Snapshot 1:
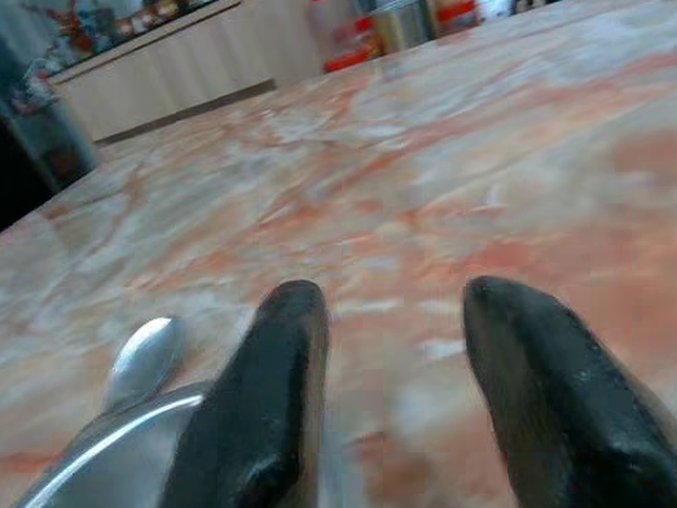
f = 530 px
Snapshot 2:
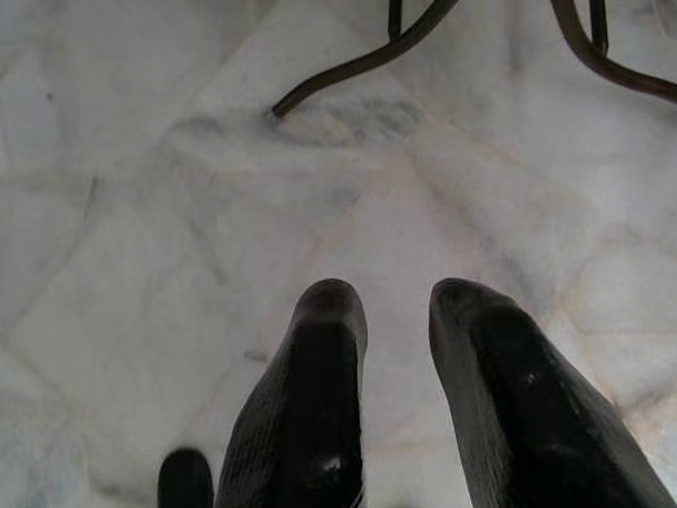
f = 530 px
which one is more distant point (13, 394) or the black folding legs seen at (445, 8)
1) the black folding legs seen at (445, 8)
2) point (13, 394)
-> 2) point (13, 394)
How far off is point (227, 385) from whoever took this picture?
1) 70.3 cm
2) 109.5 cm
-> 1) 70.3 cm
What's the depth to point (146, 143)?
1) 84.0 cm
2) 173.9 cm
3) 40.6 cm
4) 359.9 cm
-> 1) 84.0 cm
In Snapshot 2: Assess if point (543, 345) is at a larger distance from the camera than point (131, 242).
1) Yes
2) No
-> 2) No
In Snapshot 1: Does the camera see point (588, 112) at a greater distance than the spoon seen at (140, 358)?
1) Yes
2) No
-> 1) Yes
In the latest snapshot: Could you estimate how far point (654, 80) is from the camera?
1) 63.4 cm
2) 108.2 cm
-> 1) 63.4 cm
